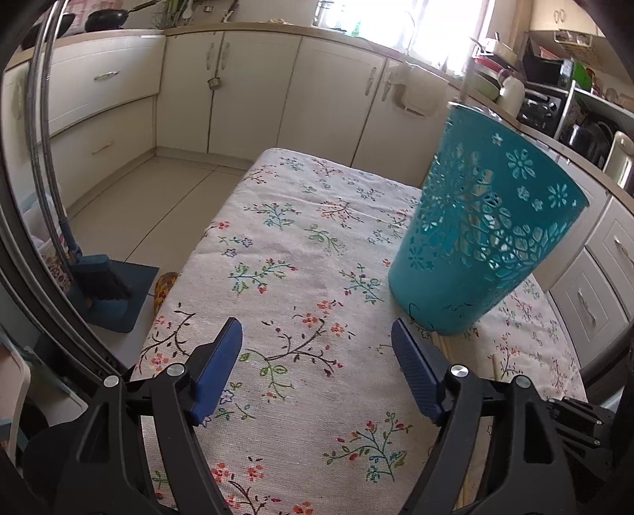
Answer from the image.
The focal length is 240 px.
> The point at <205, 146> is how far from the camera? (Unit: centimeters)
Depth: 109.3 cm.
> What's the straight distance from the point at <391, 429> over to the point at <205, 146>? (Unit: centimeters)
roughly 134.6 cm
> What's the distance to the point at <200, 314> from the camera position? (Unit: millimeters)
It's 140 mm away.
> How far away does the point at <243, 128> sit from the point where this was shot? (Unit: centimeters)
It's 102.0 cm away.
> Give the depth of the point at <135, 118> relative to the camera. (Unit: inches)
Approximately 31.8 in.
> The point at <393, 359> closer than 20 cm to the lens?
Yes.
